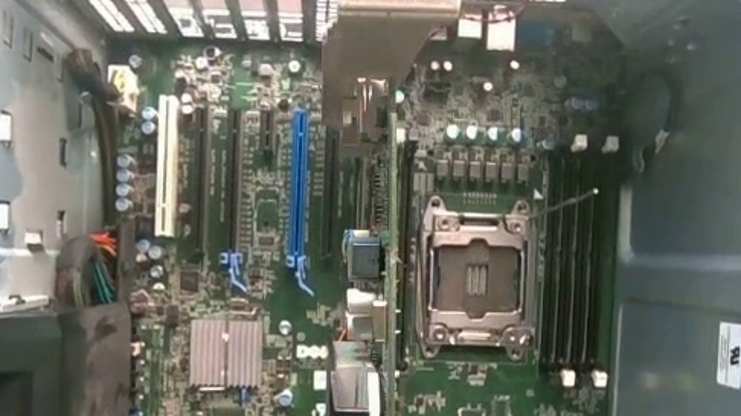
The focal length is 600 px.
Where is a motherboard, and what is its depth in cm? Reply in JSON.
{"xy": [258, 212], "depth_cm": 38.1}
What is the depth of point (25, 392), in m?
0.252
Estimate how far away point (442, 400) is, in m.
0.388
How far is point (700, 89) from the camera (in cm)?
30.6
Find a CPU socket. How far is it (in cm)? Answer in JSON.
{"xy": [477, 268], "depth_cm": 38.4}
